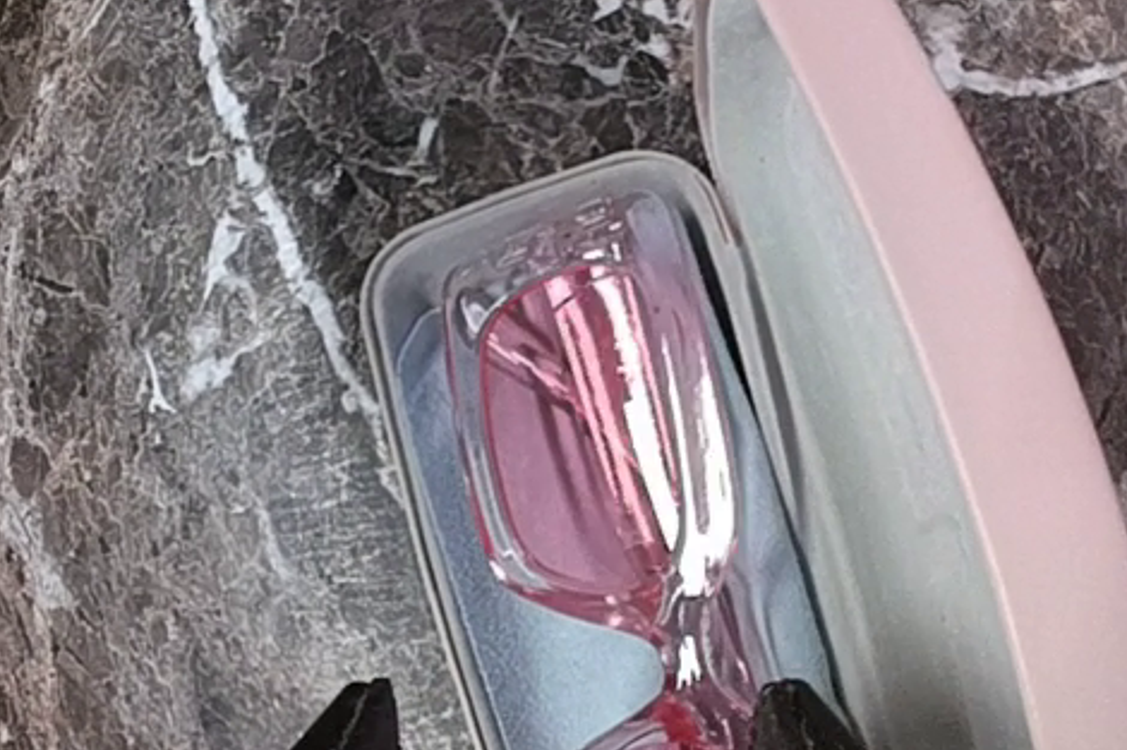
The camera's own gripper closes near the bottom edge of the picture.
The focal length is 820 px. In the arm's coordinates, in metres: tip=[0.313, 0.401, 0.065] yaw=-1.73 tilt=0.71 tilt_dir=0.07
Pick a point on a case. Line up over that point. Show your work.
Case: at (886, 183)
Where the gripper would land: (625, 658)
Gap right in the picture: about 0.035 m
Gap up in the picture: about 0.055 m
Picture right, in the arm's axes = (cos(yaw), sin(yaw)) = (cos(-1.73), sin(-1.73)) = (-0.159, -0.987)
Picture up, in the arm's axes = (-sin(yaw), cos(yaw)) = (0.987, -0.159)
Move = gap right * picture right + gap up * picture up = 0.035 * (-0.159, -0.987) + 0.055 * (0.987, -0.159) = (0.049, -0.043) m
Goal = tip + move = (0.313, 0.401) + (0.049, -0.043) = (0.362, 0.358) m
Distance to move = sqrt(0.049^2 + (-0.043)^2) = 0.065 m
Lined up to begin with (within 0.02 m)? 0.065 >= 0.02, so no
